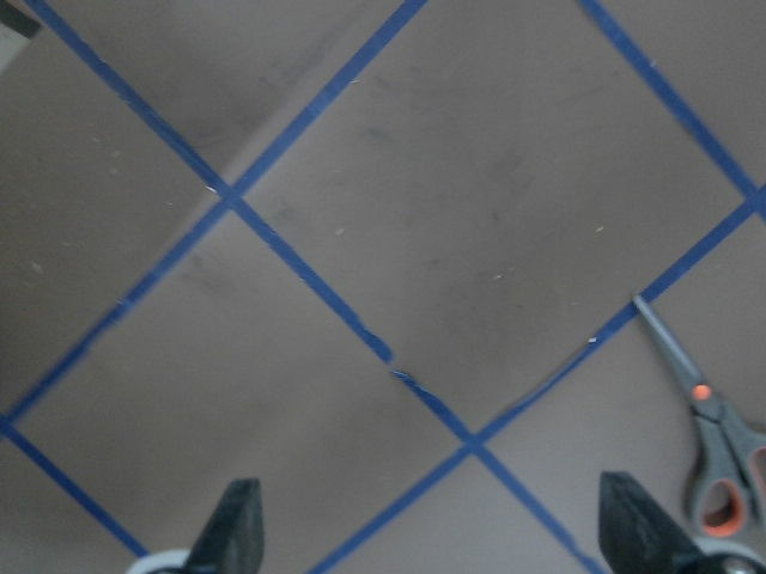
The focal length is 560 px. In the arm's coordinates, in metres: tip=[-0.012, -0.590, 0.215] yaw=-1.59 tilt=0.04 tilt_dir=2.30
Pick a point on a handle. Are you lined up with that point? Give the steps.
Handle: at (719, 501)
Going straight down, the gripper lands at: (414, 333)
Gap right in the picture ≈ 0.211 m
Gap up in the picture ≈ -0.125 m
Picture right, in the arm's axes = (cos(yaw), sin(yaw)) = (cos(-1.59), sin(-1.59)) = (-0.019, -1.000)
Picture up, in the arm's axes = (-sin(yaw), cos(yaw)) = (1.000, -0.019)
Move = gap right * picture right + gap up * picture up = 0.211 * (-0.019, -1.000) + (-0.125) * (1.000, -0.019) = (-0.129, -0.209) m
New position = tip + move = (-0.012, -0.590) + (-0.129, -0.209) = (-0.141, -0.799) m
Length of the move = sqrt((-0.129)^2 + (-0.209)^2) = 0.246 m
Lined up (within 0.02 m)? 0.246 >= 0.02, so no
